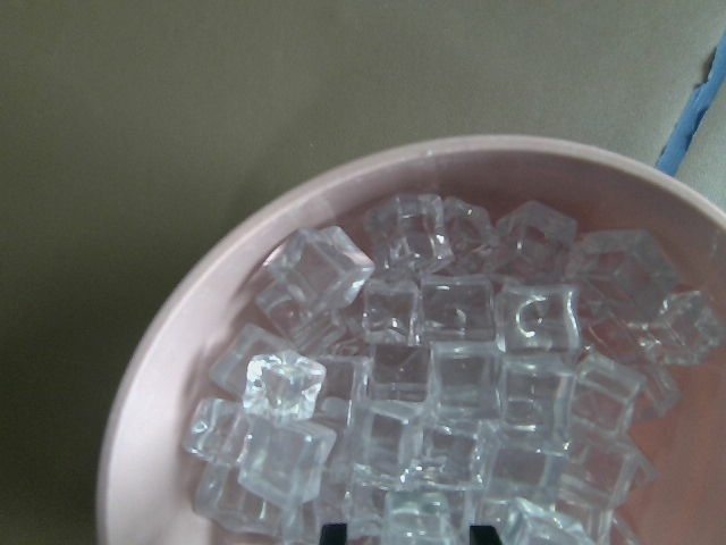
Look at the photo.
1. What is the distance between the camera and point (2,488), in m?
0.232 m
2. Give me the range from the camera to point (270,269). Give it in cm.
17.0 cm
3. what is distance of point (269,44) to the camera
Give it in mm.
213 mm
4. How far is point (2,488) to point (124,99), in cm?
18.0 cm
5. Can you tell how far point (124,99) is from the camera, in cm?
21.2 cm
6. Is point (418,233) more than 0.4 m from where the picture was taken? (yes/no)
No
